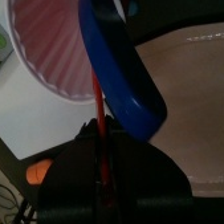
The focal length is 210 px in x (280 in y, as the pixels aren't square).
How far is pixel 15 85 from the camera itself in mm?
361

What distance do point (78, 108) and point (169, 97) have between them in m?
0.145

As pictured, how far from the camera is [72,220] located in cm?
7.1

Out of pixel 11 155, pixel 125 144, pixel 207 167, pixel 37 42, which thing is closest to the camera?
pixel 125 144

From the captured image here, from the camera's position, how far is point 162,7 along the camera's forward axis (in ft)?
0.775

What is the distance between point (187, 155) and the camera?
1.102 feet

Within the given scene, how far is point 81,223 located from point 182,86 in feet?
0.775

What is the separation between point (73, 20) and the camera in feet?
0.749

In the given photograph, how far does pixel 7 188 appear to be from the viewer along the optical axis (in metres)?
2.035

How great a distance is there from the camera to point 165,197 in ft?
0.244

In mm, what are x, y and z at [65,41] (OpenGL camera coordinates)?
(-50, 57, -220)

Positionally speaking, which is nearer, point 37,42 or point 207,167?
point 37,42

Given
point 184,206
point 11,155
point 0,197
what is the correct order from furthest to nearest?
point 0,197
point 11,155
point 184,206

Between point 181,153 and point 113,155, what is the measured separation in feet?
0.829

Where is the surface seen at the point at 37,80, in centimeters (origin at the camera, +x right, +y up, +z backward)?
(-7.1, 2.3, -19.1)

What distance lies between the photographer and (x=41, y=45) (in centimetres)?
19.9

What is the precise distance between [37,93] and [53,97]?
0.031 metres

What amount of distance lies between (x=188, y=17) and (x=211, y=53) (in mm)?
42

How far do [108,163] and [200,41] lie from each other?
0.584 feet

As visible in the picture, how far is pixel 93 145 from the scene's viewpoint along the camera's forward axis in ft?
0.337

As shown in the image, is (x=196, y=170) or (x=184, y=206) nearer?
(x=184, y=206)

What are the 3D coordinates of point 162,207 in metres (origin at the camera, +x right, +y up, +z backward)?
(0.017, -0.025, -0.074)

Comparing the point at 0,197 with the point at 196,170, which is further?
the point at 0,197
